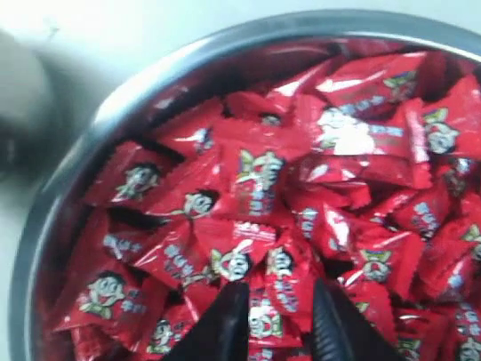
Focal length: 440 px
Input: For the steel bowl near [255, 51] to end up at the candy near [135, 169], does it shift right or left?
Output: Left.
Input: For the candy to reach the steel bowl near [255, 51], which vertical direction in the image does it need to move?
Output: Up.
